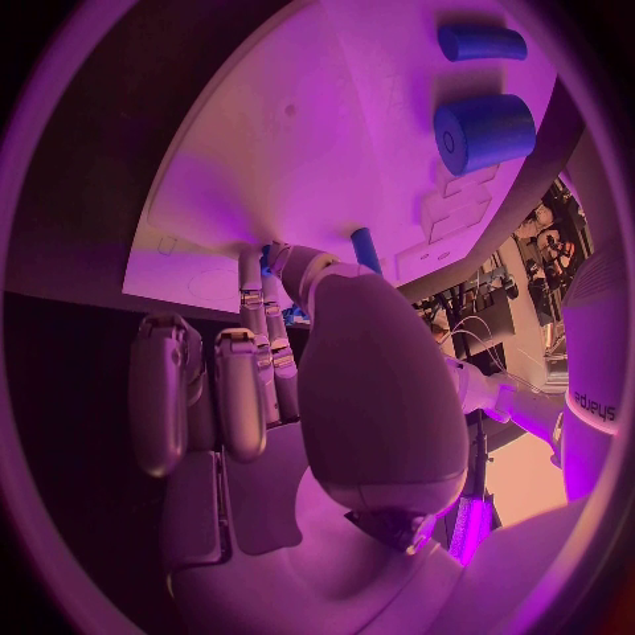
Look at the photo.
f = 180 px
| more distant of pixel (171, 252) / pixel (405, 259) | Pixel (405, 259). |
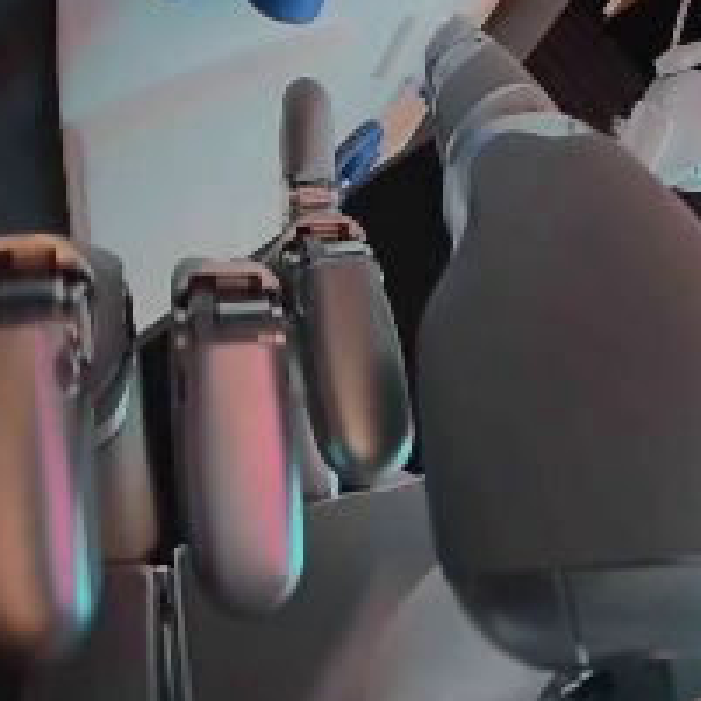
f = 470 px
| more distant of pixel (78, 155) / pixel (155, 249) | Pixel (155, 249). |
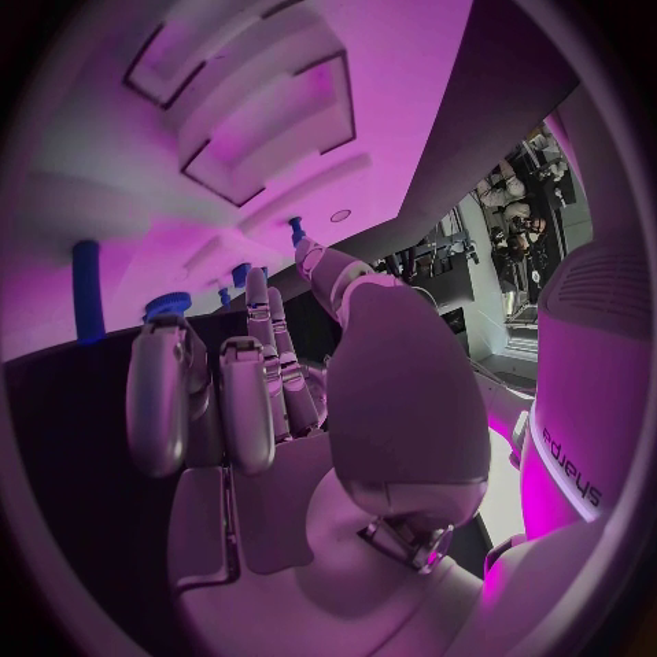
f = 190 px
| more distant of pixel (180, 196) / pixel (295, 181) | Pixel (295, 181). |
